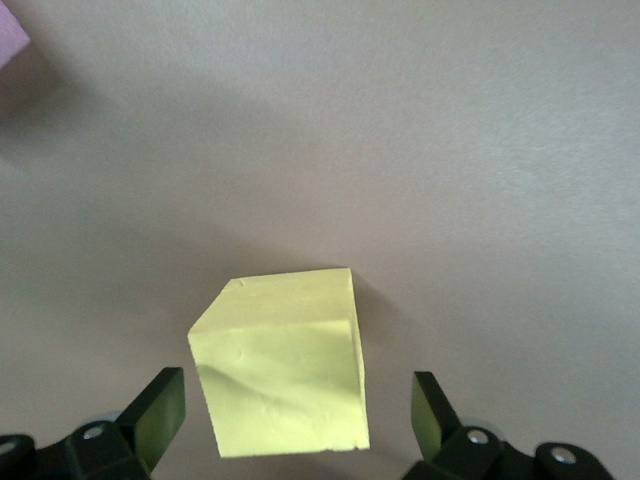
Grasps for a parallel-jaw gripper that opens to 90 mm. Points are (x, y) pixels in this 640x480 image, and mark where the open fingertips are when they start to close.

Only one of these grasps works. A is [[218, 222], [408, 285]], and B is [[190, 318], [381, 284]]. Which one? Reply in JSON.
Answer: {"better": "B", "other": "slips"}

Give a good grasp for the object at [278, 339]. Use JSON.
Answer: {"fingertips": [[205, 275], [385, 337]]}

